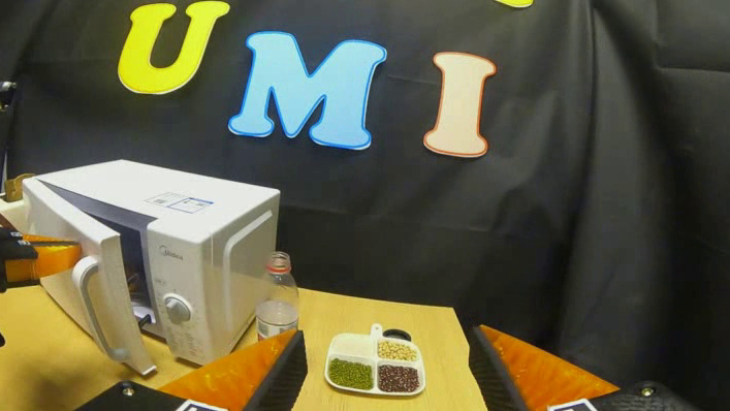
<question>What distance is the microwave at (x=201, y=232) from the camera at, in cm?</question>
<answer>approximately 34.2 cm</answer>
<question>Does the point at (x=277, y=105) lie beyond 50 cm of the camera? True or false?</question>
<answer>true</answer>
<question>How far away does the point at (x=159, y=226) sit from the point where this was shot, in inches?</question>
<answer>approximately 13.1 in</answer>
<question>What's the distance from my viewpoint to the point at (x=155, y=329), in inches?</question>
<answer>approximately 15.8 in</answer>
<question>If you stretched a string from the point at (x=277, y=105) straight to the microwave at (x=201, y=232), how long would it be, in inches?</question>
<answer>approximately 20.2 in</answer>
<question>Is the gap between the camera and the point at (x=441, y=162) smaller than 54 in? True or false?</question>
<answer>true</answer>
